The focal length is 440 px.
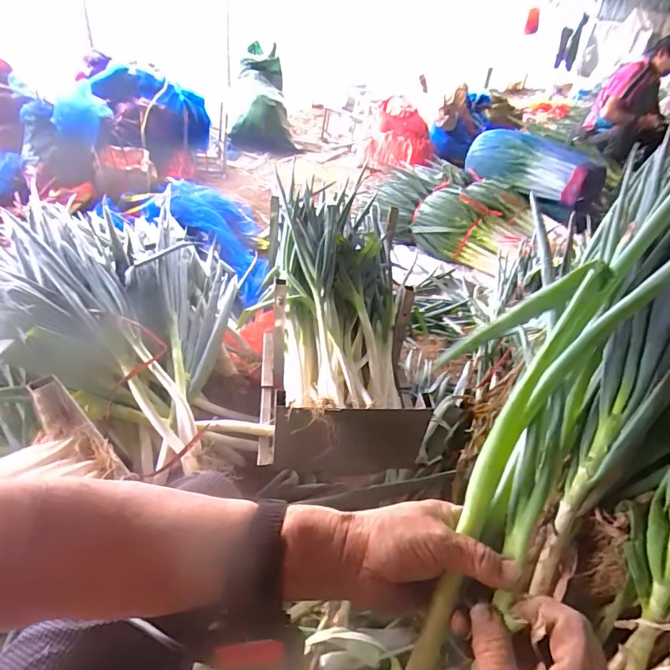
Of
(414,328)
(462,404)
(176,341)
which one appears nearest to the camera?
(176,341)

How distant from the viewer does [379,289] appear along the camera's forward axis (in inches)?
40.51

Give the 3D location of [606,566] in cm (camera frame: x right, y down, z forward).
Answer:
(43.1, 36.7, 70.3)

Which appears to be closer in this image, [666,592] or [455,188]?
[666,592]

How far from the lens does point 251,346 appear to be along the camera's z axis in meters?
1.130

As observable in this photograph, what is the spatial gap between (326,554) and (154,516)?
0.376 feet

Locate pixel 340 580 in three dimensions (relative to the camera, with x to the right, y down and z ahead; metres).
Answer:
(0.004, 0.161, 0.290)

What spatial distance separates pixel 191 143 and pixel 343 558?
230.9 centimetres

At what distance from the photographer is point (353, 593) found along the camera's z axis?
0.292 metres

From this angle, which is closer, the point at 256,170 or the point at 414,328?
the point at 414,328

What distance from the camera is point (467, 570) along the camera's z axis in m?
0.279

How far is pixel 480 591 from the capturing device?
11.30 inches

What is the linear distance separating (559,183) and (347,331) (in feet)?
5.064

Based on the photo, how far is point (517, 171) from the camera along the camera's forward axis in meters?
2.150

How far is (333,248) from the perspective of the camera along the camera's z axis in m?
1.058

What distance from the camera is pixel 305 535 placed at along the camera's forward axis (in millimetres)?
293

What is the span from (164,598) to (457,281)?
163.8 centimetres

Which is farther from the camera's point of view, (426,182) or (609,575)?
(426,182)

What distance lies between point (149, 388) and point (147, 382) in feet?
0.043

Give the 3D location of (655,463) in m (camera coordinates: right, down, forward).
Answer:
(0.524, 0.210, 0.724)

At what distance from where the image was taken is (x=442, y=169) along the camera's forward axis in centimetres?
210.4

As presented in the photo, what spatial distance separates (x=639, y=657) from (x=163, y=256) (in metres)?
1.243

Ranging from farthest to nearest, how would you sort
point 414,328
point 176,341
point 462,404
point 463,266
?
point 463,266 > point 414,328 > point 462,404 > point 176,341
